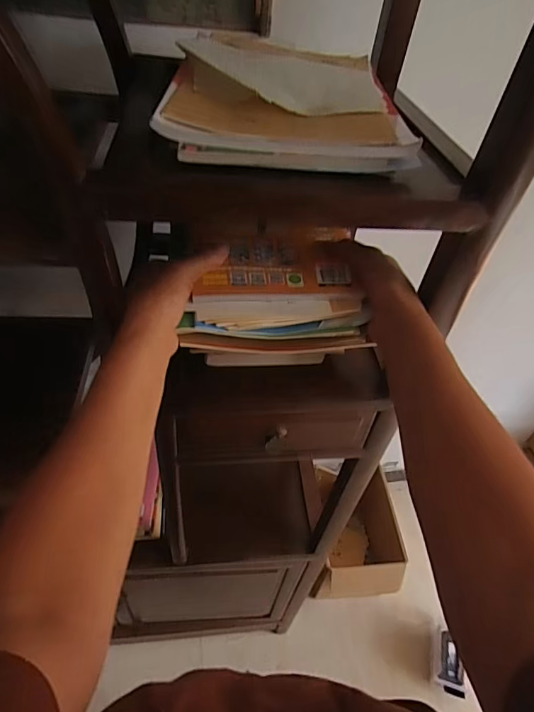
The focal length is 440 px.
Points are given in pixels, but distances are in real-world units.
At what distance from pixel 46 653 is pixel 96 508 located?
8.7 centimetres

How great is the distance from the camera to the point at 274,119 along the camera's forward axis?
0.351 metres

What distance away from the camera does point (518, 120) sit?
0.311 metres

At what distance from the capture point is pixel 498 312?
1663 millimetres

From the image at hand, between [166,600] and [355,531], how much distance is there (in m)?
0.629

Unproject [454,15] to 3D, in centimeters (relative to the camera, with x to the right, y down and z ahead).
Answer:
(30.2, -55.0, 70.8)

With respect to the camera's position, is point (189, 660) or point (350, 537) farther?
point (350, 537)

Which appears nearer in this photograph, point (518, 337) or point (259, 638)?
point (259, 638)

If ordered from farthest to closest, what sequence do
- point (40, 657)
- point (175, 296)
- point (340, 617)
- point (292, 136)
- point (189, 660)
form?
point (340, 617) > point (189, 660) > point (175, 296) > point (292, 136) > point (40, 657)

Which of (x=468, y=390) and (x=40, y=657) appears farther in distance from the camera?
(x=468, y=390)

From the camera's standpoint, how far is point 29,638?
0.262 metres

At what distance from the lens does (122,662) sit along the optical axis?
1.093 metres

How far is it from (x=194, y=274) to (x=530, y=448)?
1620 mm

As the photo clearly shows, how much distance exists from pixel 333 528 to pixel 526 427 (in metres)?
1.368

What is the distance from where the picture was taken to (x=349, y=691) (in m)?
0.347

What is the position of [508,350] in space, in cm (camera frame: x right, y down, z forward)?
(91.8, -2.0, 167.2)

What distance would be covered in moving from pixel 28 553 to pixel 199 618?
39.95 inches

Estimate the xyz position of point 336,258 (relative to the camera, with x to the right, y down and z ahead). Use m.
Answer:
(0.069, -0.097, 0.437)

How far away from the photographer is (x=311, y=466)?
0.971 meters

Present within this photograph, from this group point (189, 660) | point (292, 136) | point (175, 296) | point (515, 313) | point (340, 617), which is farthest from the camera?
point (515, 313)

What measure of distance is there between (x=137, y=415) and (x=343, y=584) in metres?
1.288

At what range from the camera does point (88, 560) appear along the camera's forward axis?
0.301 meters

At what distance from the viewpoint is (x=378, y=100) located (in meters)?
0.410
